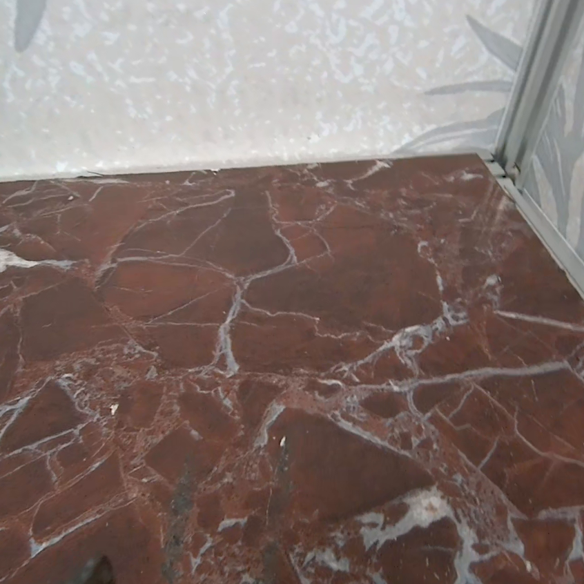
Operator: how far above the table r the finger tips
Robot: 14.4 centimeters
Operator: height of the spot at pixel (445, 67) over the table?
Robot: 6.5 centimeters
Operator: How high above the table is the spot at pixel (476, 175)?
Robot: 0.0 centimeters
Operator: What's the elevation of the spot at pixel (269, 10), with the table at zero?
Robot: 11.2 centimeters
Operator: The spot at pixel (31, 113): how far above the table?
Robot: 3.6 centimeters
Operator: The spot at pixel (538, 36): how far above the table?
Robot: 9.8 centimeters
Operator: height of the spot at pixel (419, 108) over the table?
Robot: 2.6 centimeters
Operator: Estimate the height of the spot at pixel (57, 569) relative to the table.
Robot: 0.0 centimeters
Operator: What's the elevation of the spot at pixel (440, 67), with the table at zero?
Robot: 6.5 centimeters
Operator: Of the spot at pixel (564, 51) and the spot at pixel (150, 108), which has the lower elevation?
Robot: The spot at pixel (150, 108)
